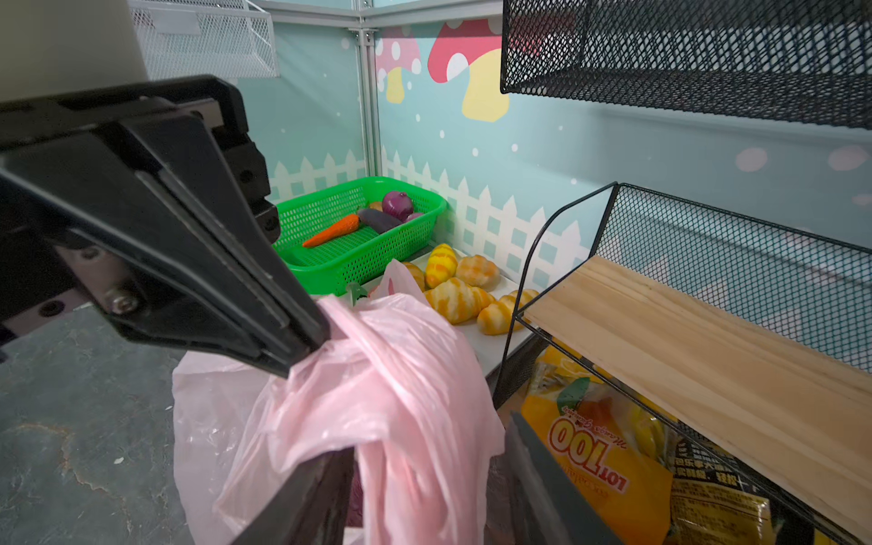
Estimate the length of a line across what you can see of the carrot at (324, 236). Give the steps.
Physical span ~ 13.8 cm
Edges: (304, 247), (358, 219)
Apparent span = sqrt((358 - 304)**2 + (247 - 219)**2) = 61 px
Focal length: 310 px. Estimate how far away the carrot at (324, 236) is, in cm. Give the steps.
Depth = focal length * physical span / apparent span = 310 * 13.8 / 61 = 70.1 cm
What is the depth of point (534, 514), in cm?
7.1
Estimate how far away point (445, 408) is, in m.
0.079
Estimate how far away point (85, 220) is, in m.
0.072
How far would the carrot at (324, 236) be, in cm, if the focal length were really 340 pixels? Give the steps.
Depth = focal length * physical span / apparent span = 340 * 13.8 / 61 = 76.9 cm
